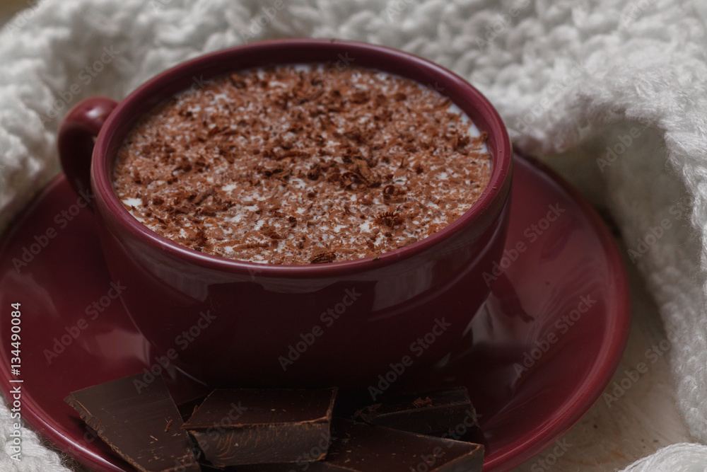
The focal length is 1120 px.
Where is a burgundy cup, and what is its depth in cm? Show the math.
Pixel: (292, 297)
Opposite edges: (69, 180), (486, 290)
Size in pixels = √((486 - 69)² + (290 - 180)²) = 431 px
Real size ≈ 10.3 cm
Depth = focal length · real size / size in pixels = 1120 · 10.3 / 431 = 26.8 cm
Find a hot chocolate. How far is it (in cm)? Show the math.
Pixel: (303, 164)
Opposite edges: (114, 173), (490, 158)
Size in pixels = √((490 - 114)² + (173 - 158)²) = 376 px
Real size ≈ 9.8 cm
Depth = focal length · real size / size in pixels = 1120 · 9.8 / 376 = 29.2 cm
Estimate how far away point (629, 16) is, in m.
0.340
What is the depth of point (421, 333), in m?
0.270
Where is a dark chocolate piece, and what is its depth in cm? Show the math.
Pixel: (423, 411)
Opposite edges: (355, 414), (474, 410)
Size in pixels = √((474 - 355)² + (414 - 410)²) = 119 px
Real size ≈ 2.8 cm
Depth = focal length · real size / size in pixels = 1120 · 2.8 / 119 = 26.4 cm
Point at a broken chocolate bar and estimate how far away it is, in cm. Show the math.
Pixel: (264, 425)
Opposite edges: (183, 428), (330, 421)
Size in pixels = √((330 - 183)² + (428 - 421)²) = 147 px
Real size ≈ 3.3 cm
Depth = focal length · real size / size in pixels = 1120 · 3.3 / 147 = 25.1 cm
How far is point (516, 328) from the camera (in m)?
0.306
